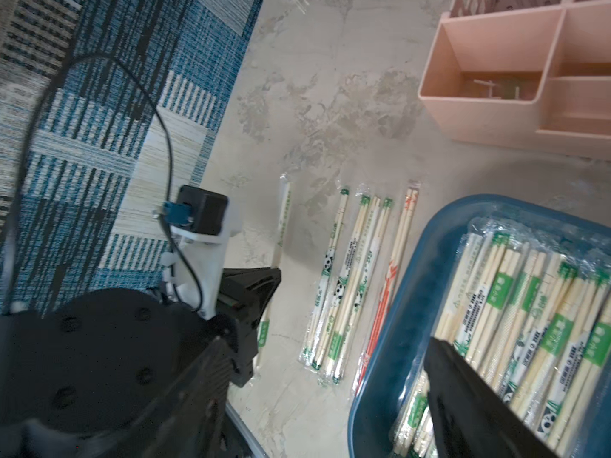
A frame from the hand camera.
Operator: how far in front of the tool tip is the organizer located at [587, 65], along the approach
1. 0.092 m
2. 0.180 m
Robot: 2
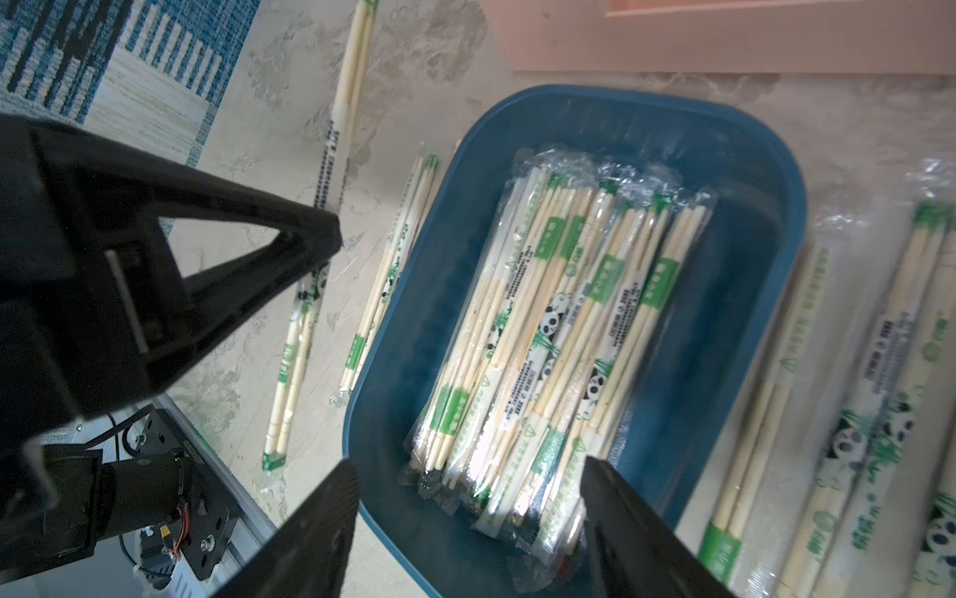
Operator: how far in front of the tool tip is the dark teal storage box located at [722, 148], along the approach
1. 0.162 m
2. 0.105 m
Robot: 2
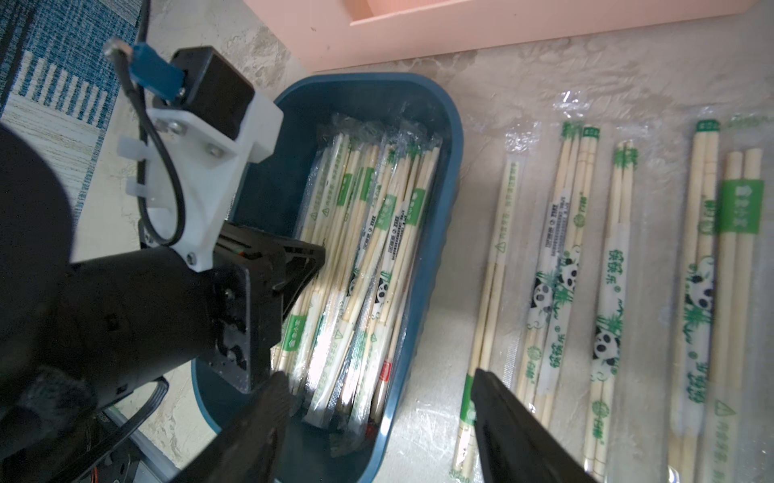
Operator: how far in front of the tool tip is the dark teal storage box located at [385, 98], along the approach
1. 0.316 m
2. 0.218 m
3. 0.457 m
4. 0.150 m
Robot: 4
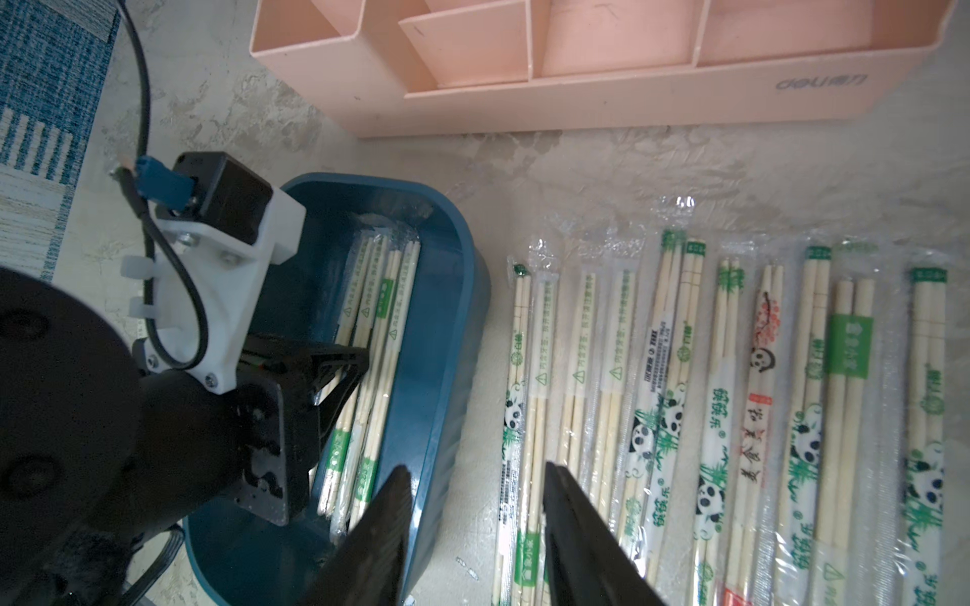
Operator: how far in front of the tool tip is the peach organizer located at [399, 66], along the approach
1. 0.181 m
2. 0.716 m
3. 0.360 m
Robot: 1
